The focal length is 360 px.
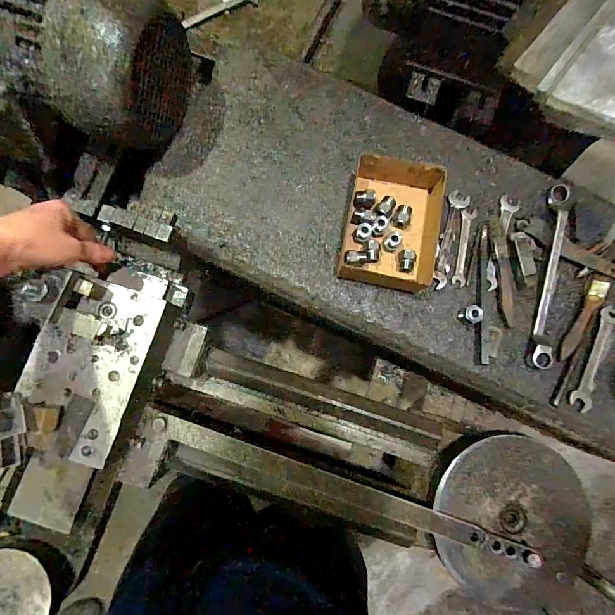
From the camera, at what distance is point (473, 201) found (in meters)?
0.506

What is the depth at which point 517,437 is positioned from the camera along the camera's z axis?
42.4 cm

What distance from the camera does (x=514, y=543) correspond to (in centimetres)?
40.8

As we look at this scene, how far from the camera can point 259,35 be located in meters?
0.681

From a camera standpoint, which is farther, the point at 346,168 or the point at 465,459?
the point at 346,168

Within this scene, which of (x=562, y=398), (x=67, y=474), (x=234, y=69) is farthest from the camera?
(x=234, y=69)

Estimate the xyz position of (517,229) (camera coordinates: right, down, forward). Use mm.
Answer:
(295, -110, 502)

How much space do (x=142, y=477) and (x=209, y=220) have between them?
12.95 inches

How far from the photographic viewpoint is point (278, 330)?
57.1 centimetres

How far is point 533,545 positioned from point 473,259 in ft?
1.156

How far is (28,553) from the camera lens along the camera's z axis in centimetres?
37.4

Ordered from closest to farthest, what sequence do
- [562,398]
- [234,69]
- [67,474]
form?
[67,474], [562,398], [234,69]

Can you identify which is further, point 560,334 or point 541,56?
point 560,334

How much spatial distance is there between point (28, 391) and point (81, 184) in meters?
0.301

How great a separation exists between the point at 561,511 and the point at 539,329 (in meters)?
0.221

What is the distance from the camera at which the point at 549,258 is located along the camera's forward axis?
19.37 inches

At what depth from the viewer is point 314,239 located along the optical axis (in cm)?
49.3

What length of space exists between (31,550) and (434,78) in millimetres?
807

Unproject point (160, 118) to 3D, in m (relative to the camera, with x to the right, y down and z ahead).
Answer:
(-0.201, -0.259, 0.491)

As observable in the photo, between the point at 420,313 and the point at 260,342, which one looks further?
the point at 260,342

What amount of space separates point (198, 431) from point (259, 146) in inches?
15.33

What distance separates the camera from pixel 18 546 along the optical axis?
0.374 m

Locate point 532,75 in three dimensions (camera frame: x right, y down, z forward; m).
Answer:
(0.262, -0.270, 0.415)
